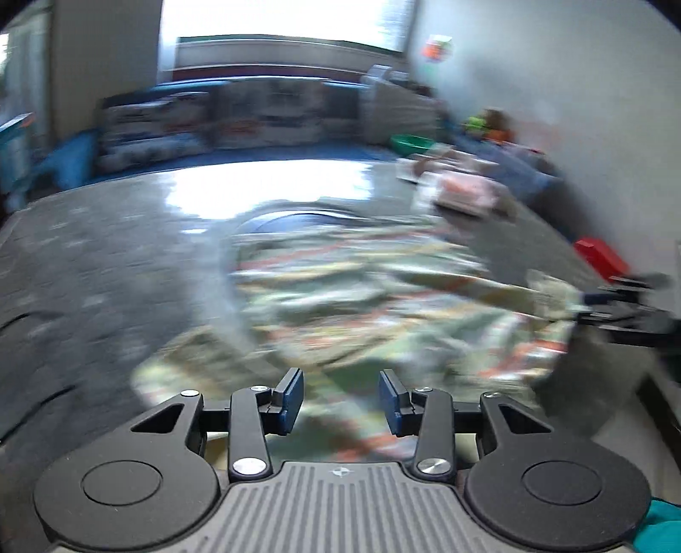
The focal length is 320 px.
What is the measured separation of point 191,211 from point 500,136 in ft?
6.584

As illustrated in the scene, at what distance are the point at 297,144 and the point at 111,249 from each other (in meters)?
1.606

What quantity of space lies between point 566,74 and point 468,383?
80.99 inches

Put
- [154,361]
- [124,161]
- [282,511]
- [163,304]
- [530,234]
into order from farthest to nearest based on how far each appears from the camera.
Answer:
[124,161], [530,234], [163,304], [154,361], [282,511]

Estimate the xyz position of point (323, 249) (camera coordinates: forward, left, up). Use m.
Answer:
(0.411, 0.025, 0.064)

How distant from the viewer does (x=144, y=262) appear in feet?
1.115

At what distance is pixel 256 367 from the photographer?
0.262 meters

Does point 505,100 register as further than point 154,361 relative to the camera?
Yes

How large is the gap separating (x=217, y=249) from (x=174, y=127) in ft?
5.001

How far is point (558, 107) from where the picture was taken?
130.1 centimetres

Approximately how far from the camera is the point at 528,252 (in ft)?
1.705

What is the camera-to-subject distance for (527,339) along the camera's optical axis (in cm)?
33.9

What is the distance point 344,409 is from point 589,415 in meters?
0.297

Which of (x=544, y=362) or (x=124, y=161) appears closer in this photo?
(x=544, y=362)

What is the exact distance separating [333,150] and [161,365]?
1.713m

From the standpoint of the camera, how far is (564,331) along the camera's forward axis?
348mm

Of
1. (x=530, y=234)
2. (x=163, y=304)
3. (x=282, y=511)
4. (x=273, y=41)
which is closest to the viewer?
(x=282, y=511)

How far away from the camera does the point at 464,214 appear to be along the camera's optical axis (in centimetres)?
57.3

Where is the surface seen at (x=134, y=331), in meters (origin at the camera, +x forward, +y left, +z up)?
(0.268, 0.209, -0.033)

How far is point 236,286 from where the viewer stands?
1.097ft

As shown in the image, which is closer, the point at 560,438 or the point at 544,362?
the point at 560,438

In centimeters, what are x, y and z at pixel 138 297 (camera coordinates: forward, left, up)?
(29.8, 22.6, 0.1)

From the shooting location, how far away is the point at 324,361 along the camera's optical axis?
0.279 metres
